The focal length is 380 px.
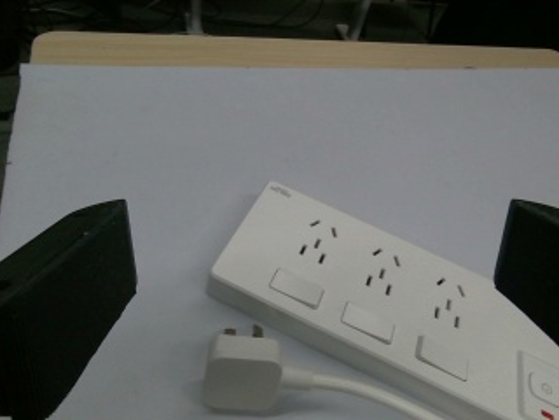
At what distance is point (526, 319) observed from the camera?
0.760 ft

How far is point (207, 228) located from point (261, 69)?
0.674 ft

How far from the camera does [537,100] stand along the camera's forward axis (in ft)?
1.531

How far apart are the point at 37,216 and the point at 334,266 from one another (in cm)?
19.2

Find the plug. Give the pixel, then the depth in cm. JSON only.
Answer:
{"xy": [241, 373], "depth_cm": 18.0}

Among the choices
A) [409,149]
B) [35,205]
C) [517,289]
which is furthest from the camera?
[409,149]

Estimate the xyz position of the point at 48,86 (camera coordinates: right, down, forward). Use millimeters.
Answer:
(-195, -104, 323)

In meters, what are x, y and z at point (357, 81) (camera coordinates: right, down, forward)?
(0.085, -0.139, 0.409)

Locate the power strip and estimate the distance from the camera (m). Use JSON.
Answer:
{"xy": [395, 303], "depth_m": 0.223}

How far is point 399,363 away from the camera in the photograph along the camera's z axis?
0.201m

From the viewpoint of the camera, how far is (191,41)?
434 millimetres

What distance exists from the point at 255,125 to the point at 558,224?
0.927 feet

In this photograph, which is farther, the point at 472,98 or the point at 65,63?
the point at 472,98

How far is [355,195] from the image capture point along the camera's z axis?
30.5 centimetres

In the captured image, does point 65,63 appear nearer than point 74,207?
No

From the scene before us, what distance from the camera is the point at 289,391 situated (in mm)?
205

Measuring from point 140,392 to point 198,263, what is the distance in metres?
0.080

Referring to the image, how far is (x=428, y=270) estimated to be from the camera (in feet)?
0.795

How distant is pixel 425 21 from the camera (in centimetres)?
197.2
